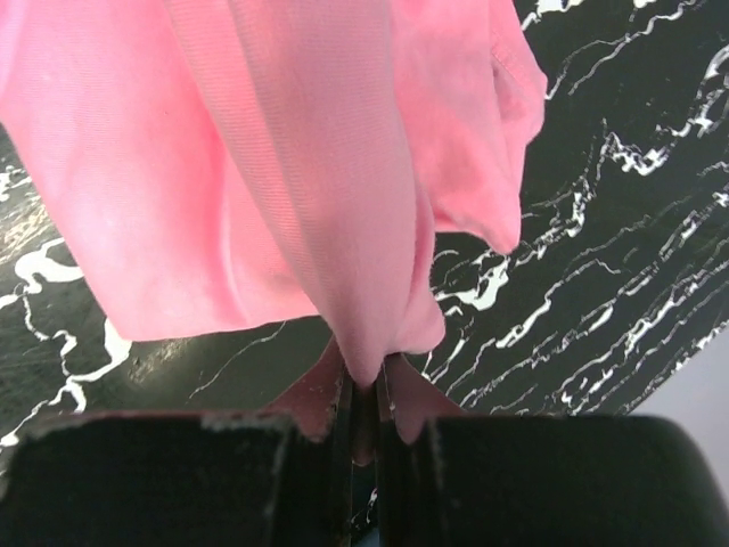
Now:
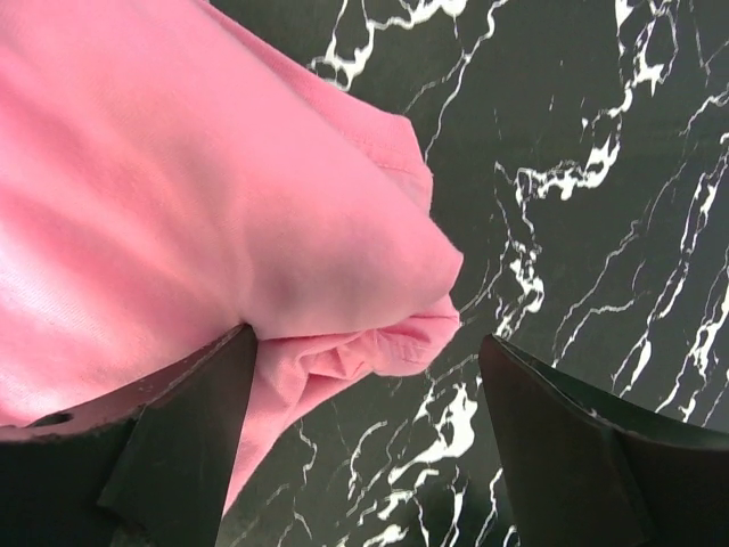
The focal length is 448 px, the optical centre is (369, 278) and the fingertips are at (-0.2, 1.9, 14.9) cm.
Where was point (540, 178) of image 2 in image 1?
[619, 147]
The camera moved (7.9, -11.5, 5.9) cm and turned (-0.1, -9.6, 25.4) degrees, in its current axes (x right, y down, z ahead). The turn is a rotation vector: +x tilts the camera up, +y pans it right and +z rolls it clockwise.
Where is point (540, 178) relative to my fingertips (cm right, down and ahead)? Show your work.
Match in image 1: (619, 147)
Lens distortion: small
Corrected for the turn = (619, 147) rotated by (0.1, 9.6, -25.4) degrees = (632, 11)
Shift in y = 11 - 178 = -167 px
Pixels from centre = 11 - 278 = -267 px
Depth = (focal length · move down - pixels from centre · move ahead) / shift = (448 · (-11.5) - (-267) · 5.9) / (-167) = (-5152 - (-1575.3)) / (-167) = -3576.7 / (-167) = 21.4 cm
Right of the camera = (x - centre x) · depth / focal length = (540 - 369) · 21.4 / 448 = 8.2 cm
Down from the camera = (y - centre y) · depth / focal length = (178 - 278) · 21.4 / 448 = -4.8 cm
From the fingertips = (right, down, depth) - fingertips = (8.2, -4.8, 21.4) - (-0.2, 1.9, 14.9) = (8.4, -6.7, 6.5) cm
If I closed now, would that point be between the fingertips? no
